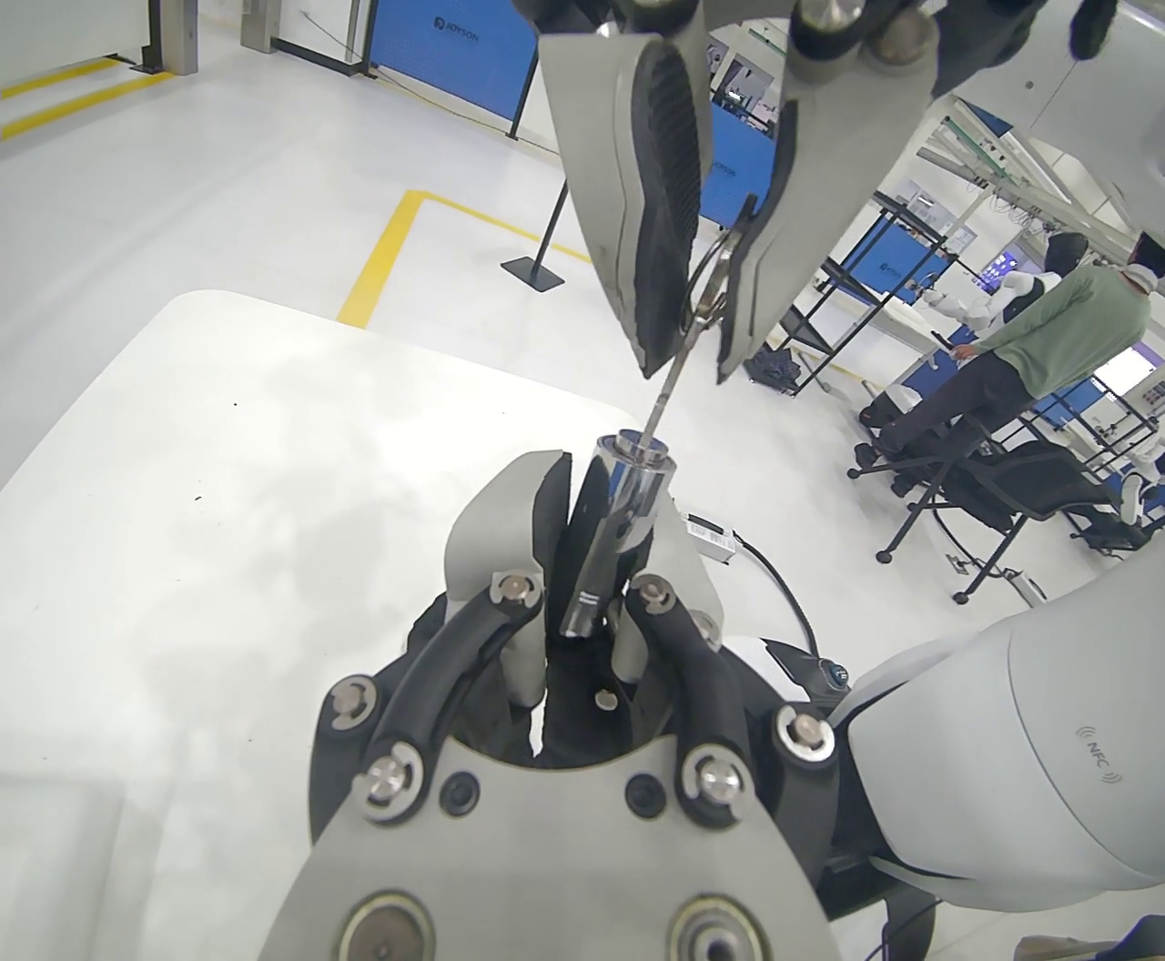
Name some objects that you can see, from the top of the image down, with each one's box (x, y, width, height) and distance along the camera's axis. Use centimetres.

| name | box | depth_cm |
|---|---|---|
| blue partition panel | [370, 0, 165, 118] | 371.9 |
| blue partition panel | [701, 104, 74, 123] | 456.1 |
| black metal stand | [501, 182, 67, 111] | 241.9 |
| black bag | [743, 343, 59, 49] | 277.9 |
| black office chair | [847, 440, 267, 164] | 145.8 |

